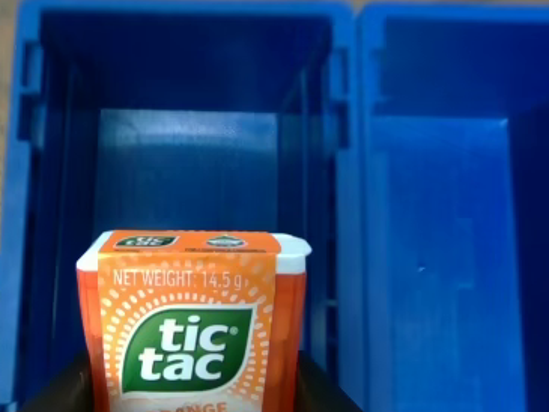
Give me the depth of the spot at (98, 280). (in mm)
The depth is 69 mm.

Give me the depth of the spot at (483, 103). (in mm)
The depth is 219 mm.

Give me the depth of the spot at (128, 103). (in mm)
The depth is 203 mm.

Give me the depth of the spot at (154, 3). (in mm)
The depth is 141 mm.

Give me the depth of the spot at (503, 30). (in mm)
The depth is 164 mm.

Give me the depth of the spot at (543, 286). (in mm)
The depth is 209 mm.

